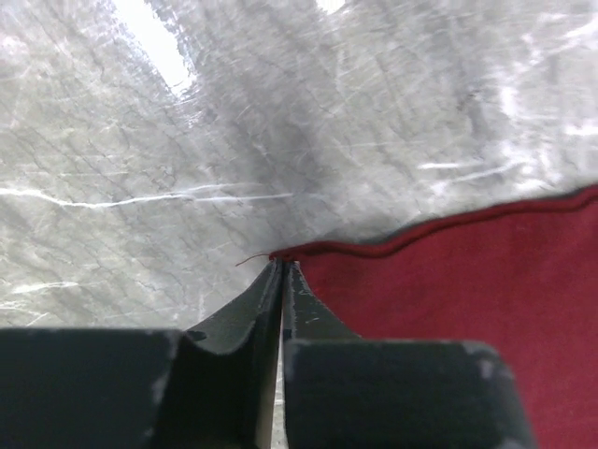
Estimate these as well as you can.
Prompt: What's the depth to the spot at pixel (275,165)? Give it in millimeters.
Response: 132 mm

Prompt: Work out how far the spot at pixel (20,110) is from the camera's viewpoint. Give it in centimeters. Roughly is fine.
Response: 12 cm

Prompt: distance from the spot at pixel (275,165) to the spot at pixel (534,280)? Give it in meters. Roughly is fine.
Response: 0.13 m

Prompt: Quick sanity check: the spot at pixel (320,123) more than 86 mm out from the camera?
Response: Yes

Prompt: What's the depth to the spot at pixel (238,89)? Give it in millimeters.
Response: 117 mm

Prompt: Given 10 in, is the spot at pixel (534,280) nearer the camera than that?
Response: Yes

